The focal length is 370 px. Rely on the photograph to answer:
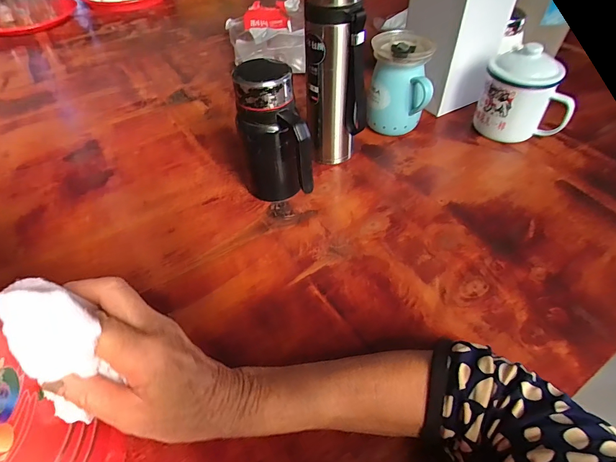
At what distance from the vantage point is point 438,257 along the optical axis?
1.356 ft

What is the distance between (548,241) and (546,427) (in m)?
0.257

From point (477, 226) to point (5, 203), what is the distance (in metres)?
0.602

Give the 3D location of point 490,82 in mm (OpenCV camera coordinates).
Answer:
(254, -206, 520)

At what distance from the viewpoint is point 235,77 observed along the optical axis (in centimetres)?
38.6

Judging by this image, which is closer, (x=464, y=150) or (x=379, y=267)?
(x=379, y=267)

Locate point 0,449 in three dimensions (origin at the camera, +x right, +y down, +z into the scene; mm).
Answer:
(-154, 109, 187)

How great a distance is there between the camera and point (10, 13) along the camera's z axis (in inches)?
36.23

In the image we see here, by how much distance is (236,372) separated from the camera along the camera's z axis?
25.6 cm

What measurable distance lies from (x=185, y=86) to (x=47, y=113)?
0.237 m

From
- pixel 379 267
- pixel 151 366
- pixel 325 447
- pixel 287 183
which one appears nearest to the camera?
pixel 151 366

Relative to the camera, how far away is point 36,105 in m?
0.667

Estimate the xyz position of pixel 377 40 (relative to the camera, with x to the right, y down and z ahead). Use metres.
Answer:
(0.096, -0.262, 0.513)

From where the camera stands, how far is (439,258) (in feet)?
1.353

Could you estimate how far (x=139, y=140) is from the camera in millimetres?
582

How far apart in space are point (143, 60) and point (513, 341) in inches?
32.59

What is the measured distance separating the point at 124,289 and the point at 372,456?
221 millimetres

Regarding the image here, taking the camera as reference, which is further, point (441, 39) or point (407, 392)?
point (441, 39)

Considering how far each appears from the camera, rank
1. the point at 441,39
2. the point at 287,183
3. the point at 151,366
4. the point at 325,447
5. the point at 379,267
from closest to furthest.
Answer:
the point at 151,366, the point at 325,447, the point at 379,267, the point at 287,183, the point at 441,39

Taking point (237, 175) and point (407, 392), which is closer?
point (407, 392)

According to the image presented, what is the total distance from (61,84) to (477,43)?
771mm

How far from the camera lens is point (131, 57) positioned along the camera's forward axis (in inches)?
31.38

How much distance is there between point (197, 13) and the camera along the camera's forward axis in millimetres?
994
